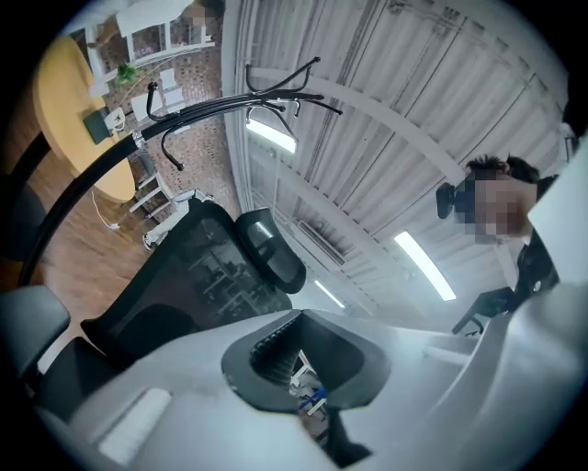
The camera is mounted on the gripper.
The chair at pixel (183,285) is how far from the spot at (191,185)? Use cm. Taking depth into account, the spot at (191,185) and the chair at pixel (183,285) are 327.8 cm apart.
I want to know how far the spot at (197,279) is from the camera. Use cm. Measured from the camera, the spot at (197,279) is 30.7 cm away.
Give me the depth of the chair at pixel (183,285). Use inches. Measured from the camera, the chair at pixel (183,285) is 11.0 in away.
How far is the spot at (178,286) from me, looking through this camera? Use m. The spot at (178,286) has a depth from the camera of 0.270 m.
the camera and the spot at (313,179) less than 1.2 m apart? No
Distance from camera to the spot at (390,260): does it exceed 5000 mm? No
